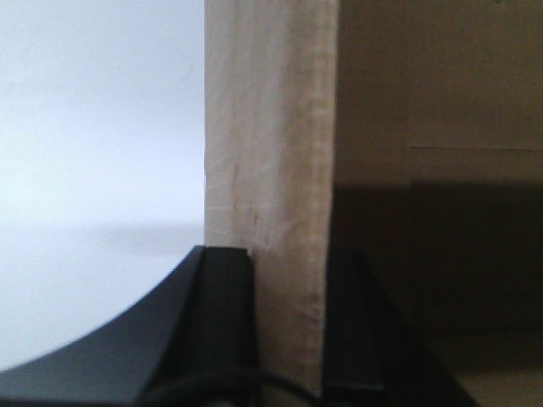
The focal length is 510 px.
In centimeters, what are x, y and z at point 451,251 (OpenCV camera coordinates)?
(12.5, 3.3, 35.9)

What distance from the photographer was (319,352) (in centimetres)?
7.5

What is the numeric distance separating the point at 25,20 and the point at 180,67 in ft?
0.405

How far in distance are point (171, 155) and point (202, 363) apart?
0.349m

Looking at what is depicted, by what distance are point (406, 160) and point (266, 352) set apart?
11.13 inches

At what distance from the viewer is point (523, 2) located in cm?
37.6

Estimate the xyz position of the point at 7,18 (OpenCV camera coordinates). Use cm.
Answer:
(-20.4, -14.3, 38.6)

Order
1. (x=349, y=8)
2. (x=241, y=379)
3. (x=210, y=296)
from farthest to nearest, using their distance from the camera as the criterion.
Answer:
(x=349, y=8) → (x=210, y=296) → (x=241, y=379)

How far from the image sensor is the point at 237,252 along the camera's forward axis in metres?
0.111

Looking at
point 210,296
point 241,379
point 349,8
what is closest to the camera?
point 241,379

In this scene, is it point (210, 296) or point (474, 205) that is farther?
point (474, 205)

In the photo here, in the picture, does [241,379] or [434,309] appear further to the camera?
[434,309]

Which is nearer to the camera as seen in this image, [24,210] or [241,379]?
[241,379]

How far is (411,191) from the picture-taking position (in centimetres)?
35.1

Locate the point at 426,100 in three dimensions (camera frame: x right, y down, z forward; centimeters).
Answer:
(10.8, -7.2, 35.3)

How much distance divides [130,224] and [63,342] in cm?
9.6

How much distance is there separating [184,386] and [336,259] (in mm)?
45

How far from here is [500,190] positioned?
0.371m

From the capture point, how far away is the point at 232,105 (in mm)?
156

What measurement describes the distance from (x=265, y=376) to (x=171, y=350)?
0.015 meters

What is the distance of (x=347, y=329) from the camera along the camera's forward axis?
0.273 ft

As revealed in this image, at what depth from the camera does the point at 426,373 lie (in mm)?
75

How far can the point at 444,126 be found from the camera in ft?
1.170
